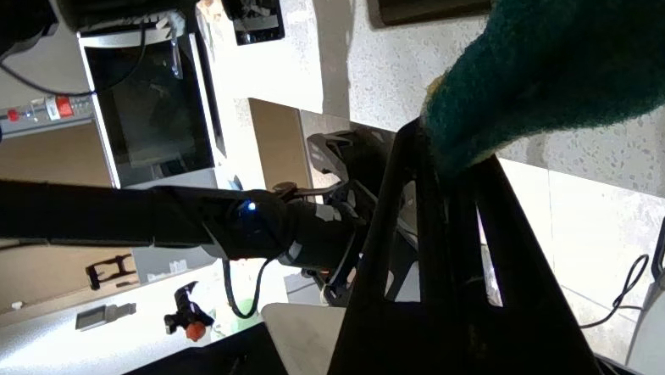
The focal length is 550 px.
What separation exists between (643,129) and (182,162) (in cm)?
144.1

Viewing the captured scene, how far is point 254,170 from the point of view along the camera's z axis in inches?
54.40

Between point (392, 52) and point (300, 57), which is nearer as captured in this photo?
point (392, 52)

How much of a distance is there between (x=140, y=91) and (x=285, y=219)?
93.2 centimetres

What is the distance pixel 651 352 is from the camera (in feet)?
3.499

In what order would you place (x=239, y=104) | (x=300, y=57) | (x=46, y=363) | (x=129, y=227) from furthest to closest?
(x=46, y=363), (x=239, y=104), (x=300, y=57), (x=129, y=227)

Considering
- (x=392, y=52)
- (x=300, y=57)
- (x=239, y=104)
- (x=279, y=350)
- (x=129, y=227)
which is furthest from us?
(x=239, y=104)

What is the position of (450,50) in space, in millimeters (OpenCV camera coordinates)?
(89, -104, 405)

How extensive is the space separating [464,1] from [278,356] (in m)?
0.401

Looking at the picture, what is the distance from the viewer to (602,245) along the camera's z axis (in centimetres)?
143.5

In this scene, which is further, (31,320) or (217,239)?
(31,320)

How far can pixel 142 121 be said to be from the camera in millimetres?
1484

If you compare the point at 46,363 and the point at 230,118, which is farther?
the point at 46,363

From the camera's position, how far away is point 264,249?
2.161ft

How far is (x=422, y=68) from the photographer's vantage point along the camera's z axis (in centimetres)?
45.2

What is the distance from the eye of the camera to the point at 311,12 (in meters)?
0.667

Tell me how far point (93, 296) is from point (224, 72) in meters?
2.721

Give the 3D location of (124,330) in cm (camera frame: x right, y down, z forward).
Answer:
(-121.0, 83.1, 338.7)

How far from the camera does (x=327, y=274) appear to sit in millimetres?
710

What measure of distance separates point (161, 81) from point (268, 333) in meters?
1.211

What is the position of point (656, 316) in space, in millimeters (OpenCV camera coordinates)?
(636, 255, 1029)

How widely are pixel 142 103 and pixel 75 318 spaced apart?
2.409 m

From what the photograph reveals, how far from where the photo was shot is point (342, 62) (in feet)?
2.016
